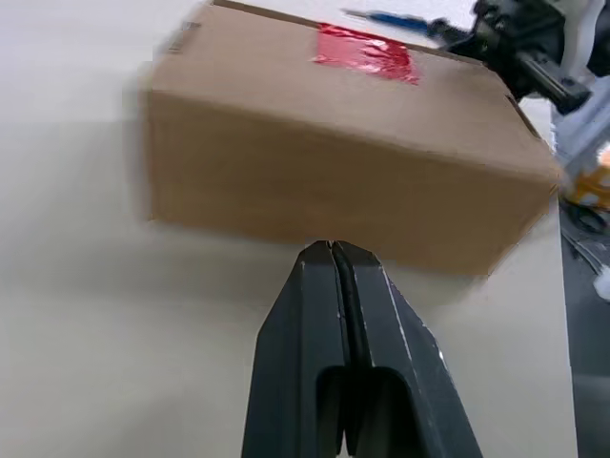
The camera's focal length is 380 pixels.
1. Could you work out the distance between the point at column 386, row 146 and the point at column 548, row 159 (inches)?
2.6
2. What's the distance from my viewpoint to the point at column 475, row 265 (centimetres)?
17.0
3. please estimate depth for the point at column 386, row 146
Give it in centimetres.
12.0
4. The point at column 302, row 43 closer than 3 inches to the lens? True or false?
False.
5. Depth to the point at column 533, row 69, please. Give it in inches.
7.9
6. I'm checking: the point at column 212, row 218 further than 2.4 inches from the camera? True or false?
True.
